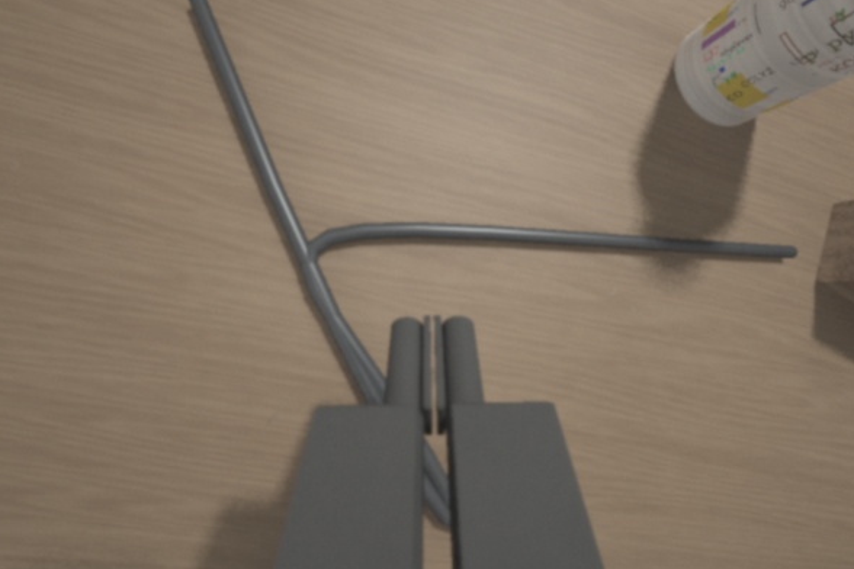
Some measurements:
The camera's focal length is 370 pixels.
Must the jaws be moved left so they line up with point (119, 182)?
yes

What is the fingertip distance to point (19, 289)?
14.1 centimetres

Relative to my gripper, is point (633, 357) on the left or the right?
right

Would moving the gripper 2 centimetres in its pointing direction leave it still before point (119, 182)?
yes

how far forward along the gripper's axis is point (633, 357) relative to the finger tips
3.8 centimetres

